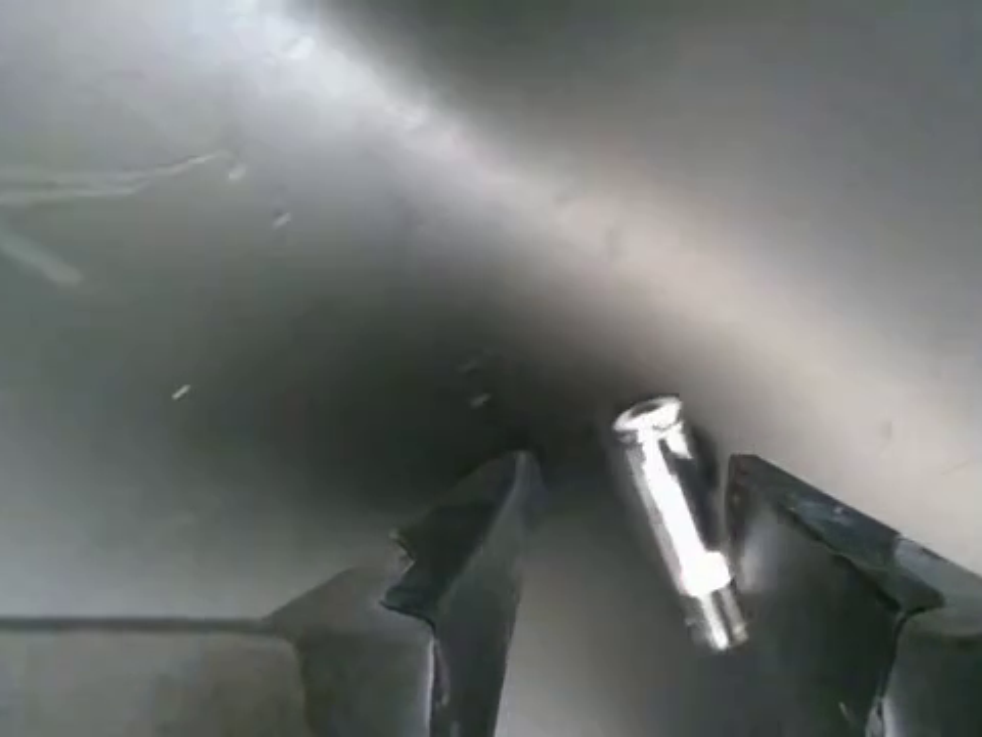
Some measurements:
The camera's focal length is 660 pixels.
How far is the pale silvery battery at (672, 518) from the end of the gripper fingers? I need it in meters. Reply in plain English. My estimate: 0.011 meters.
